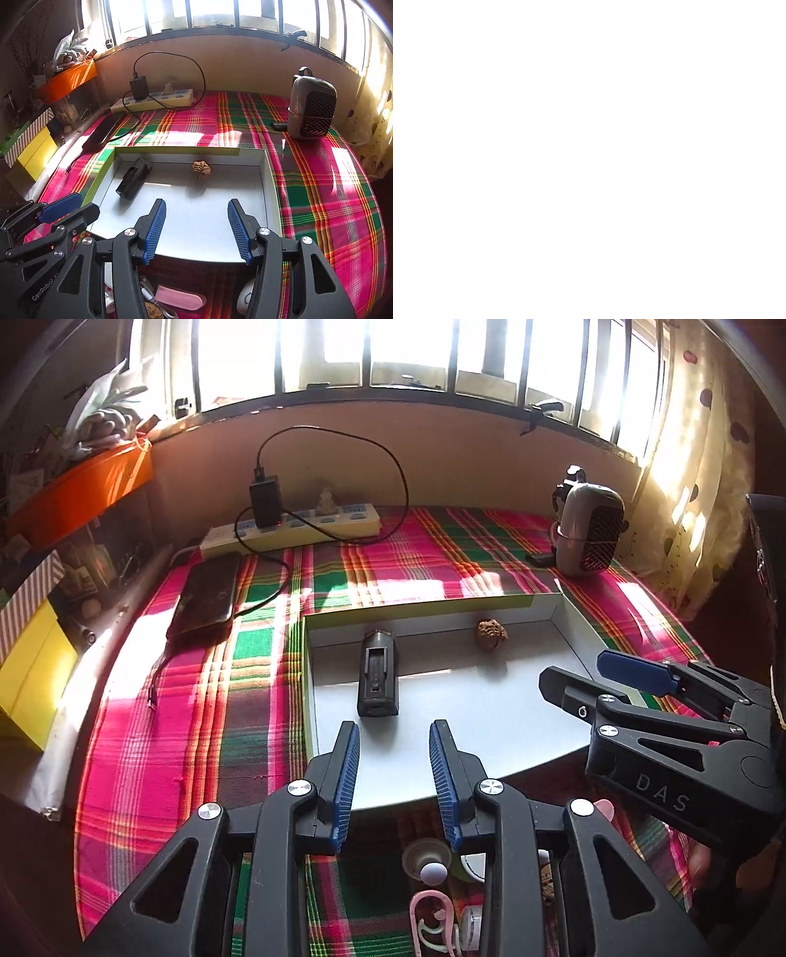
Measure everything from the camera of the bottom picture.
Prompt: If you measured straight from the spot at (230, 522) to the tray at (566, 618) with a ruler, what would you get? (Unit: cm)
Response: approx. 52.7 cm

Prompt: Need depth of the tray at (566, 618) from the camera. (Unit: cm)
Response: approx. 26.2 cm

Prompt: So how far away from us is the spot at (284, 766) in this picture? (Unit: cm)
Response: approx. 17.6 cm

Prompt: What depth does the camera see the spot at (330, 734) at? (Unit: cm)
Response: approx. 19.1 cm

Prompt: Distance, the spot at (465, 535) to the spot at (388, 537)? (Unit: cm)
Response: approx. 11.9 cm

